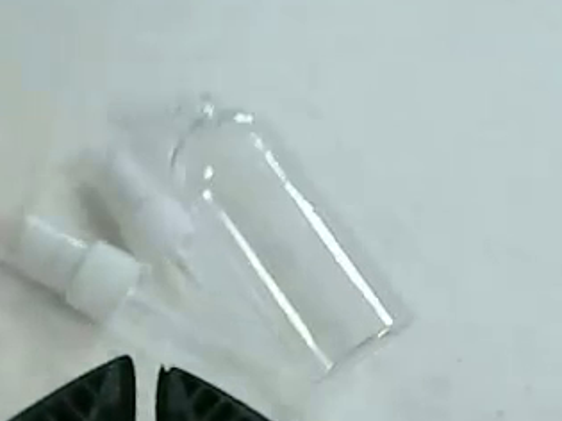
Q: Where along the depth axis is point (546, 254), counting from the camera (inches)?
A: 13.9 inches
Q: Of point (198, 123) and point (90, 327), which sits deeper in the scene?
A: point (198, 123)
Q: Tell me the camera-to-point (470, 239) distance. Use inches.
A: 13.3 inches
